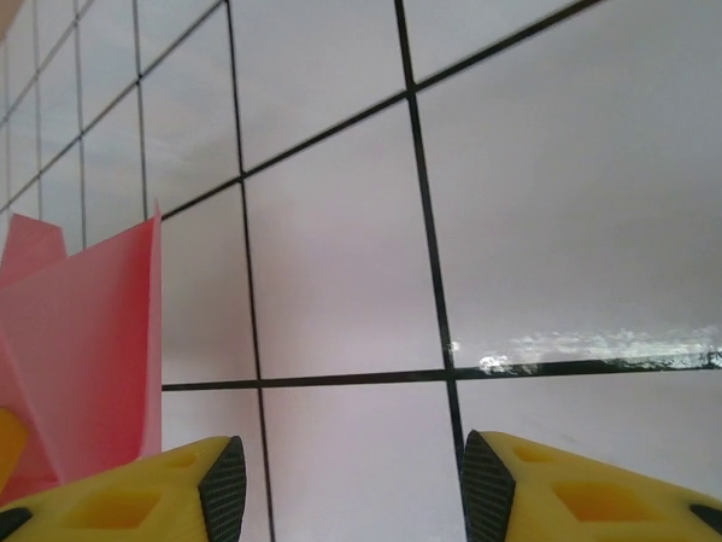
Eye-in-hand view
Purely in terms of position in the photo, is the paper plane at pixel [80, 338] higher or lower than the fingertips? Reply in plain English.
The paper plane at pixel [80, 338] is higher in the photo.
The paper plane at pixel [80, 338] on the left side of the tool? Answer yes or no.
yes
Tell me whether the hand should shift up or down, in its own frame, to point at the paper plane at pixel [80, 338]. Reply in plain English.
It's down in the gripper's frame.
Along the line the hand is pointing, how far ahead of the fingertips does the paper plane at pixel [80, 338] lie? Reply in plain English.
Around 7.6 centimetres forward.
